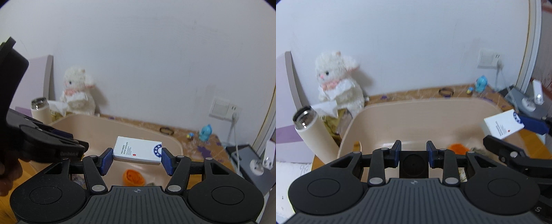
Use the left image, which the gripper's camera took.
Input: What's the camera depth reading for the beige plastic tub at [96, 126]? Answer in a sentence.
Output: The depth of the beige plastic tub at [96, 126] is 329 mm.
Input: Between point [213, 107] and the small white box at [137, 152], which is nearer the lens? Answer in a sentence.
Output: Of the small white box at [137, 152] and point [213, 107], the camera is closer to the small white box at [137, 152].
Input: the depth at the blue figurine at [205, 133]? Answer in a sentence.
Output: In camera coordinates, the blue figurine at [205, 133] has a depth of 465 mm.
